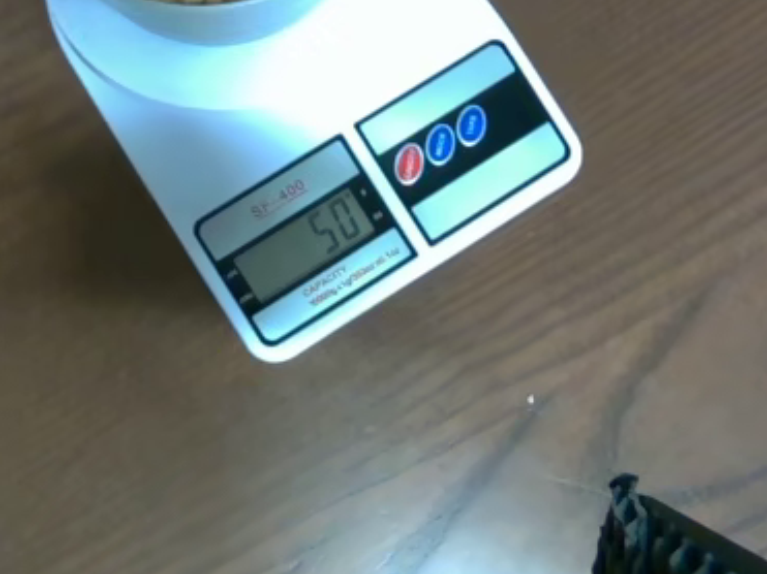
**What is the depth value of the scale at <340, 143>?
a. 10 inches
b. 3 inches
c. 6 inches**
a.

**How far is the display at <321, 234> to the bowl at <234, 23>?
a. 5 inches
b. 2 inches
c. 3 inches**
c.

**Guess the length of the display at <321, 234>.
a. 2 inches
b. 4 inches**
a.

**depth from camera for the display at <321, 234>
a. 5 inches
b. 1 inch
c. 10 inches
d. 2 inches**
c.

